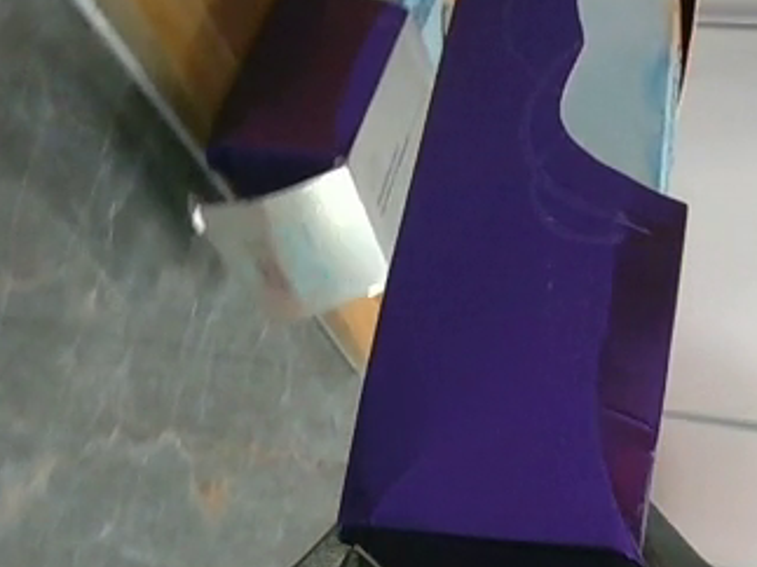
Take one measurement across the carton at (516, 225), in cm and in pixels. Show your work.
True size ≈ 3.9 cm
Opposite edges: (405, 210), (679, 248)
Size in the image = √((679 − 405)² + (248 − 210)²) = 277 px
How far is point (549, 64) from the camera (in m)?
0.141
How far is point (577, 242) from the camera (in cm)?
12.6
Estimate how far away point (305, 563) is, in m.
0.110
